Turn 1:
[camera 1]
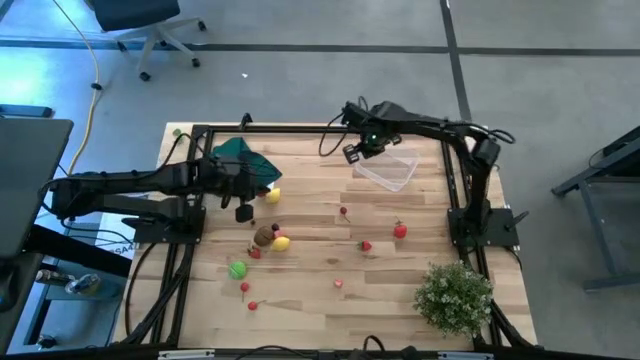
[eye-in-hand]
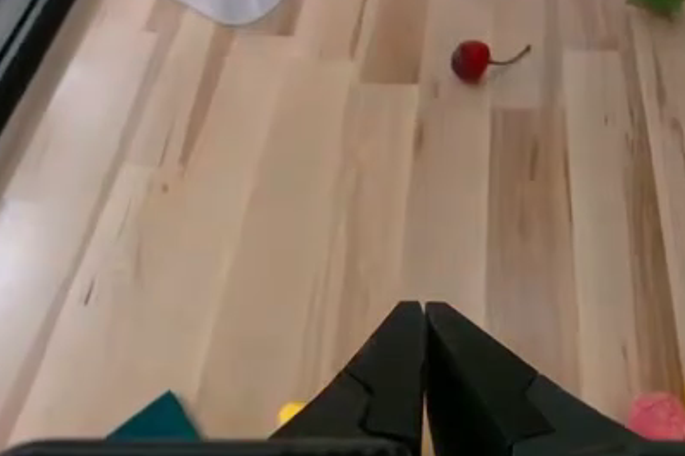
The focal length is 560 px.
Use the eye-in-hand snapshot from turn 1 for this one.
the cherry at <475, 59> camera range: 0.33 m
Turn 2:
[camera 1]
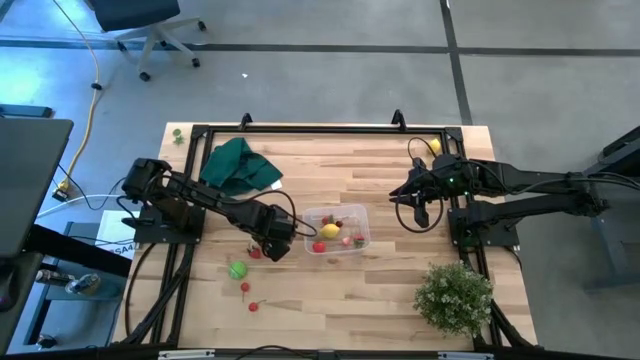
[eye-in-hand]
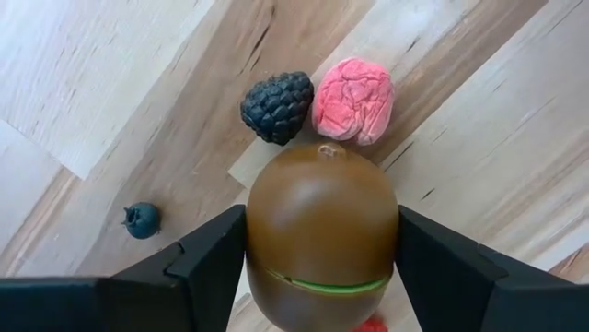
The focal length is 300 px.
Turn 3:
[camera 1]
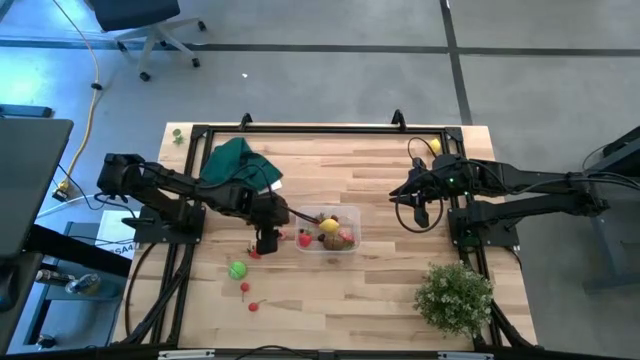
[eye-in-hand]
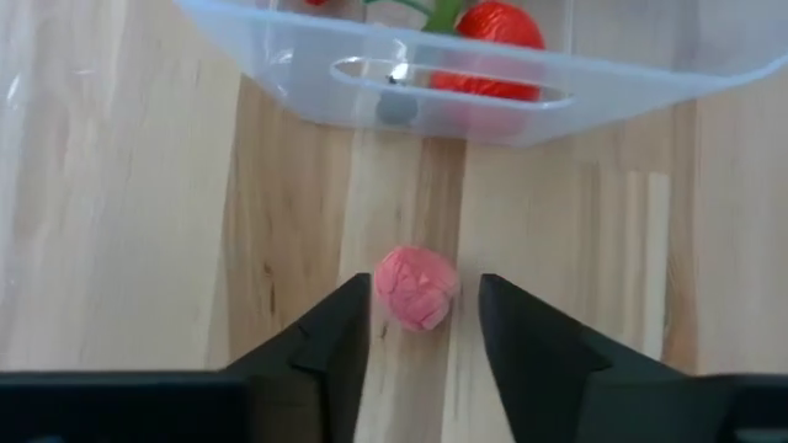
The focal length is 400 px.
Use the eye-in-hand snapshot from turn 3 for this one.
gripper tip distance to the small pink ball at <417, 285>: 0.02 m
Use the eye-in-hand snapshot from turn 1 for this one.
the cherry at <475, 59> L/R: Right
